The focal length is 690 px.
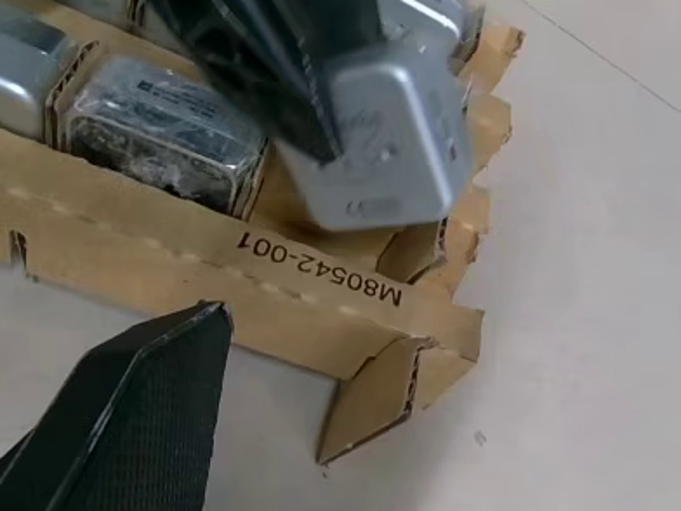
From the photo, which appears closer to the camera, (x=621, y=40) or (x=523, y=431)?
(x=523, y=431)

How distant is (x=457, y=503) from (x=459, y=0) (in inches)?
6.69

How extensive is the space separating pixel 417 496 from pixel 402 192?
9.1 centimetres

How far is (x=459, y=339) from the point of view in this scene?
179 millimetres

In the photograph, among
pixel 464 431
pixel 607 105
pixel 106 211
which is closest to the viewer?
pixel 106 211

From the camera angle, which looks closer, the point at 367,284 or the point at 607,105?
the point at 367,284

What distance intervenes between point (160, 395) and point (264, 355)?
12.9 cm

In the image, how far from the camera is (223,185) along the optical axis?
177 millimetres

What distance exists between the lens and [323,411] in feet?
0.67

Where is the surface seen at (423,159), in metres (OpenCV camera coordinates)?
(0.020, -0.023, 0.161)

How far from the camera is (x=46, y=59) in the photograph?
17.4 centimetres

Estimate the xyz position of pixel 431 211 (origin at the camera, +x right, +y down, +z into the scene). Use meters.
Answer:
(0.023, -0.011, 0.169)

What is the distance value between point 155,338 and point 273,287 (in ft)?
0.30

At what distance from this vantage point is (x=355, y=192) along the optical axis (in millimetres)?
173

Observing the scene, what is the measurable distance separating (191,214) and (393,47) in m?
0.06

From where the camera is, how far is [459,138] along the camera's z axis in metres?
0.17

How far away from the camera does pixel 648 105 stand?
0.35m

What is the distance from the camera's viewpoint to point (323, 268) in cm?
17.9

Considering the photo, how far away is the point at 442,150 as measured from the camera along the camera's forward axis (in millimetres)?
163

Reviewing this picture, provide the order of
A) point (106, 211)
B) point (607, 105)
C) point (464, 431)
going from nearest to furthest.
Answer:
point (106, 211)
point (464, 431)
point (607, 105)

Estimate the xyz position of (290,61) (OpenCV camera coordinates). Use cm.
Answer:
(-1.0, -4.1, 14.6)

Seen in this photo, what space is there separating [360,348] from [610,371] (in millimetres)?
110
